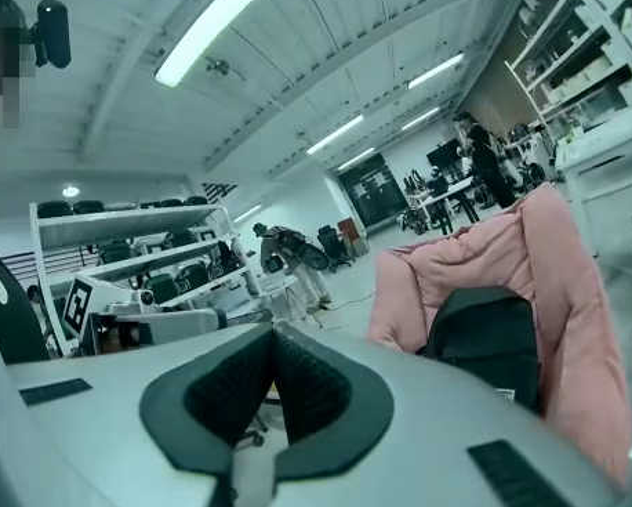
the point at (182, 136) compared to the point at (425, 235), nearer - the point at (182, 136)
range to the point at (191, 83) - 5 feet
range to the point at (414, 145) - 16 feet
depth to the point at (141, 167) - 6 feet
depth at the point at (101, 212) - 4 feet
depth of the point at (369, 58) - 7 feet
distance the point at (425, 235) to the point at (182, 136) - 15 feet
